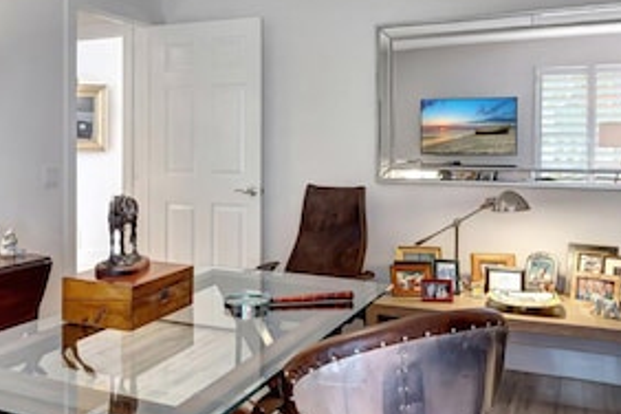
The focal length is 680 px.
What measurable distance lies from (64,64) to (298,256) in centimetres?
181

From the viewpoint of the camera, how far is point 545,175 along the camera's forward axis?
3.90m

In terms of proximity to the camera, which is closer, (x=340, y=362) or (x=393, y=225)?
(x=340, y=362)

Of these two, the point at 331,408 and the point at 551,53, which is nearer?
the point at 331,408

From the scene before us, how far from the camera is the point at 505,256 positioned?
3839 mm

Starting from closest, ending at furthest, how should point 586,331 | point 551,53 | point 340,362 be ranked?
1. point 340,362
2. point 586,331
3. point 551,53

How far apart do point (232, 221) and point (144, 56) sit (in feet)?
4.36

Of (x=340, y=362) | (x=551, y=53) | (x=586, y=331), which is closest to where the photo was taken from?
(x=340, y=362)

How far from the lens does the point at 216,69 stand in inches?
175

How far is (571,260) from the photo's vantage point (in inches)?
149

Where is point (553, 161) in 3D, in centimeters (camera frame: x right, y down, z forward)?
(130, -26, 388)

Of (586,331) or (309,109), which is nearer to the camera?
(586,331)

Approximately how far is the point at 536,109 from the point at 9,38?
114 inches

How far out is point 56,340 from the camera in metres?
1.95

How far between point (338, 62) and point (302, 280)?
1.91 metres

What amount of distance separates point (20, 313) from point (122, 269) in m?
1.19

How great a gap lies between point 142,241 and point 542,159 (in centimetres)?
262

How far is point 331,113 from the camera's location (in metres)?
4.36

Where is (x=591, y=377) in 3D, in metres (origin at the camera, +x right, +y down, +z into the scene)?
(1.50, 0.91, 4.00)

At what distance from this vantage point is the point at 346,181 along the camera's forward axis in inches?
171

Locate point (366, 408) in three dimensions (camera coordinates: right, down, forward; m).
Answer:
(0.10, 0.39, 1.40)

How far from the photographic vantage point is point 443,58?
4076 millimetres

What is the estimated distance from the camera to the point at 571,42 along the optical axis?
3816 millimetres
